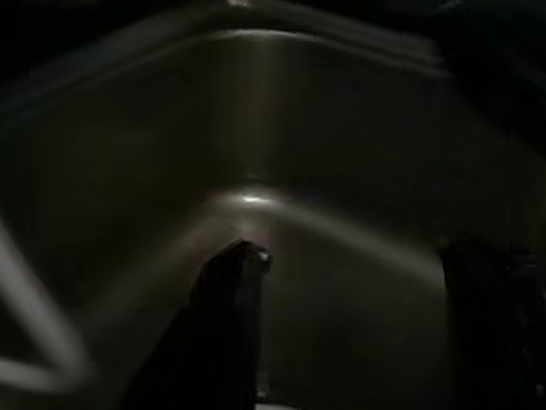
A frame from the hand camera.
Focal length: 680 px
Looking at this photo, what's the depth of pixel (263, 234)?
Around 26.0 inches.
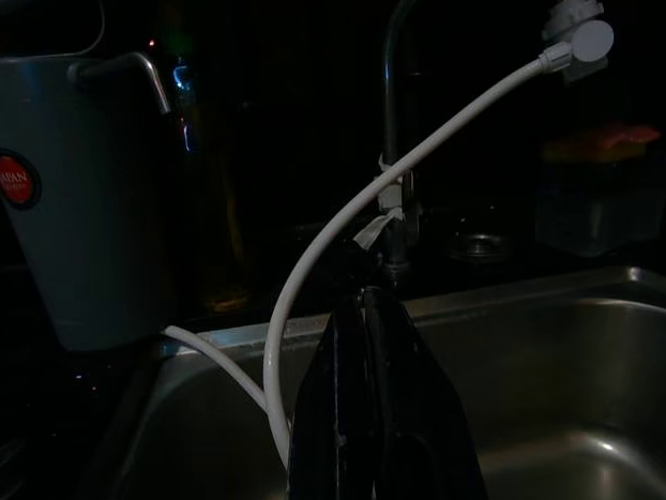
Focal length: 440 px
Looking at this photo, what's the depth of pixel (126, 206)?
Around 14.5 inches.
